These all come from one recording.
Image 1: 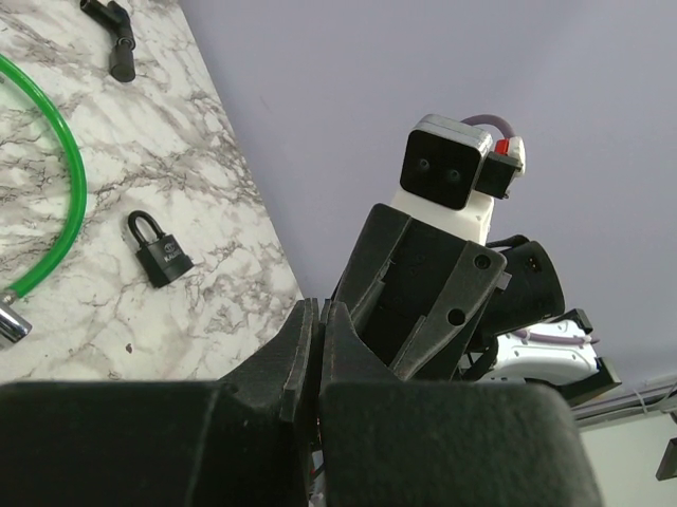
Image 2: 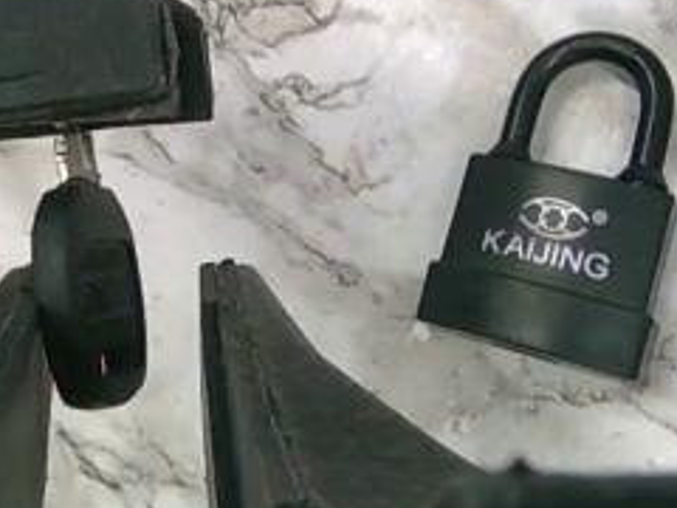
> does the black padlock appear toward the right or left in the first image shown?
left
